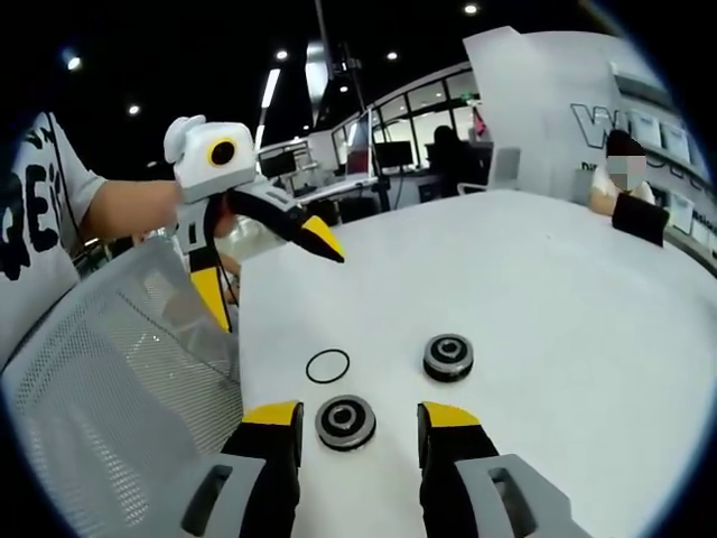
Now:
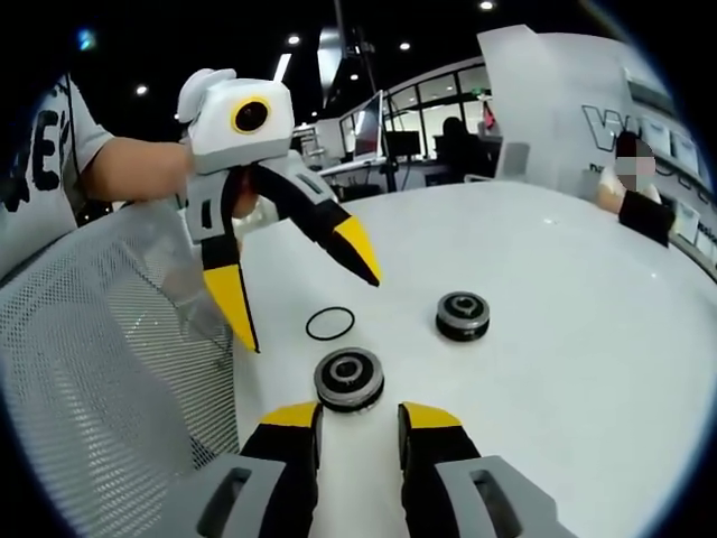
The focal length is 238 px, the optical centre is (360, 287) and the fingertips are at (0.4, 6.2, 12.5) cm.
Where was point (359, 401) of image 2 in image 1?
[355, 442]
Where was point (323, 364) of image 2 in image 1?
[322, 411]
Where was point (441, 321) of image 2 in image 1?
[428, 365]
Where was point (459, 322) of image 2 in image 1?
[444, 367]
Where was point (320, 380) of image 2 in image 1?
[320, 425]
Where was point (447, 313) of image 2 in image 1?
[433, 358]
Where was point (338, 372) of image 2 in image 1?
[336, 419]
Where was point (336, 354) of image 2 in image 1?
[333, 401]
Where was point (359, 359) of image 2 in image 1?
[352, 406]
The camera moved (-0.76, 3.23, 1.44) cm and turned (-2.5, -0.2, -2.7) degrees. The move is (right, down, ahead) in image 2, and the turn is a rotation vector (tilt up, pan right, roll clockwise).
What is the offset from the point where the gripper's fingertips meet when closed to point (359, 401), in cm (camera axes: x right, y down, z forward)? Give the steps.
Same point in image 1: (355, 442)
Lens distortion: too large to triangulate
Estimated depth ~ 12.0 cm
Right of the camera ~ 0.0 cm
Down from the camera ~ 6.3 cm
From the fingertips = (right, down, depth) - fingertips = (0.0, 6.3, 12.0) - (0.4, 6.2, 12.5) = (-0.4, 0.1, -0.5) cm
Is that point where the fingertips would close? yes
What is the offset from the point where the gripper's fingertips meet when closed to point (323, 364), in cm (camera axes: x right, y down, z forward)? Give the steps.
Same point in image 1: (322, 411)
Lens distortion: too large to triangulate
Estimated depth ~ 14.2 cm
Right of the camera ~ -2.3 cm
Down from the camera ~ 4.9 cm
From the fingertips = (right, down, depth) - fingertips = (-2.3, 4.9, 14.2) - (0.4, 6.2, 12.5) = (-2.7, -1.3, 1.7) cm
Is that point where the fingertips would close? no
